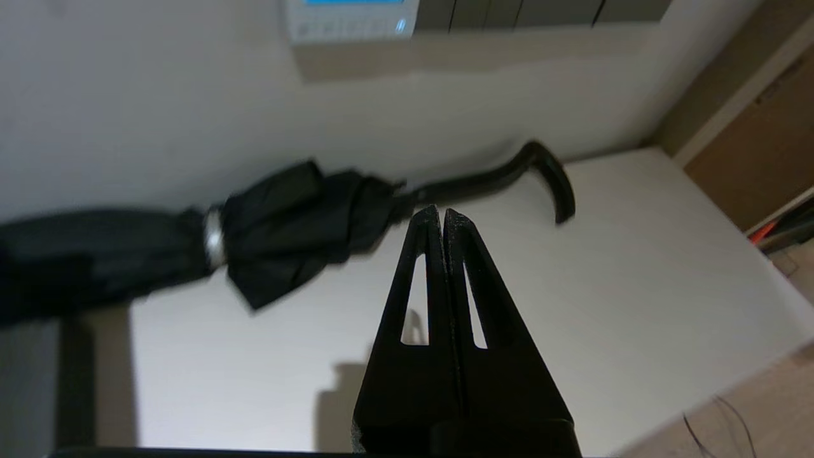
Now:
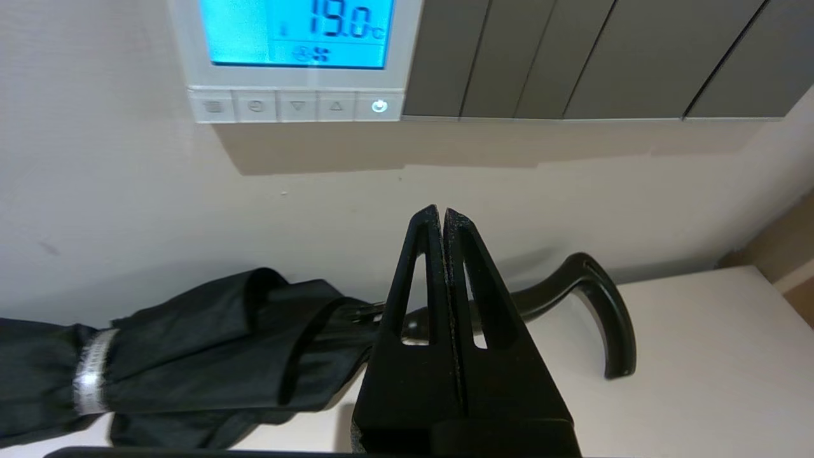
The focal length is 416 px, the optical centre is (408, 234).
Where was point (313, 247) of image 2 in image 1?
[345, 142]
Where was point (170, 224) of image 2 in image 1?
[251, 126]
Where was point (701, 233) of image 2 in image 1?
[619, 121]
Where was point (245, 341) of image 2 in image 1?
[318, 201]
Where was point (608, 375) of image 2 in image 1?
[557, 221]
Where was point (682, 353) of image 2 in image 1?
[608, 206]
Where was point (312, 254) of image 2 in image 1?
[344, 149]
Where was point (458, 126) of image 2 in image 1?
[445, 39]
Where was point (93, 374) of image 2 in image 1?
[215, 236]
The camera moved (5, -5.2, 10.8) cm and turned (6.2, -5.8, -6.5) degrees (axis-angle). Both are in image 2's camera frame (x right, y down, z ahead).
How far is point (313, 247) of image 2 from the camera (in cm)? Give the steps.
Same point in image 1: (345, 142)
Lens distortion: small
With the camera's turn undone = (345, 142) rotated by (-6.2, 5.8, 6.5) degrees = (396, 185)
Parallax in x = 396 − 313 = 83 px
Pixels from centre = 396 − 408 = -12 px
Depth = (focal length × move right − pixels from centre × move ahead) / parallax = (416 × 5 − (-12) × 10.8) / 83 = (2080 − (-129.6)) / 83 = 2209.6 / 83 = 26.6 cm
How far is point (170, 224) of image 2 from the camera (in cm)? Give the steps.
Same point in image 1: (251, 126)
Lens distortion: small
With the camera's turn undone = (251, 126) rotated by (-6.2, 5.8, 6.5) degrees = (310, 162)
Parallax in x = 310 − 170 = 140 px
Pixels from centre = 310 − 408 = -98 px
Depth = (focal length × move right − pixels from centre × move ahead) / parallax = (416 × 5 − (-98) × 10.8) / 140 = (2080 − (-1058.4)) / 140 = 3138.4 / 140 = 22.4 cm
